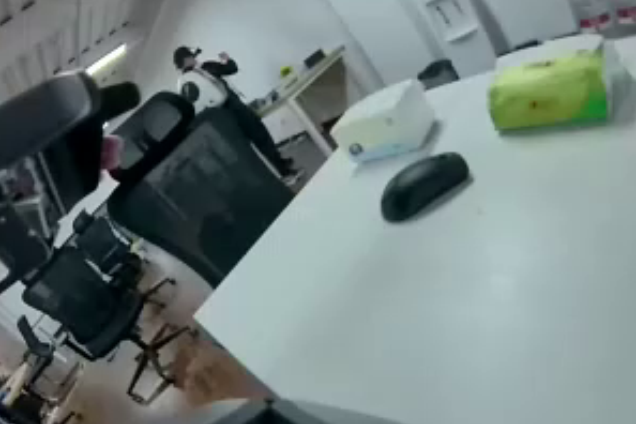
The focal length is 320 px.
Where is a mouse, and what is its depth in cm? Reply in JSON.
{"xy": [425, 185], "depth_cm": 34.0}
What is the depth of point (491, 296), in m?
0.22
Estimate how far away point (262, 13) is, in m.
3.06
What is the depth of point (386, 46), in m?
2.40
